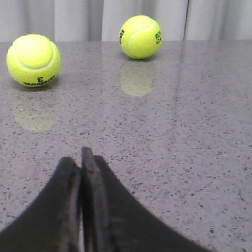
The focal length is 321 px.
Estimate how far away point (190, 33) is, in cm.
64.0
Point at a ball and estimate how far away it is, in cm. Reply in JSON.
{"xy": [33, 60], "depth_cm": 38.4}
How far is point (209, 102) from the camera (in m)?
0.366
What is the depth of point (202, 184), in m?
0.239
